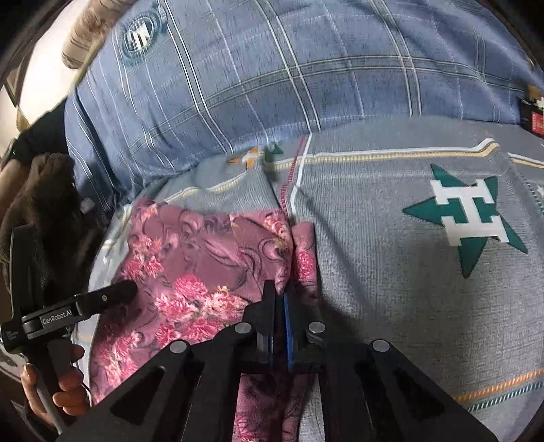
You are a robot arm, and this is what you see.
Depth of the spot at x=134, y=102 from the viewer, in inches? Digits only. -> 10.9
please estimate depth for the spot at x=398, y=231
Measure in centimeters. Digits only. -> 12.4
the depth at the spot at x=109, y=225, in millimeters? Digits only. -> 387
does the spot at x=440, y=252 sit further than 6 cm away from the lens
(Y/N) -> Y
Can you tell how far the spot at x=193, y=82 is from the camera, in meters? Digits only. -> 0.243
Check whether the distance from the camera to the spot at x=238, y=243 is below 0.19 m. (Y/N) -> Y
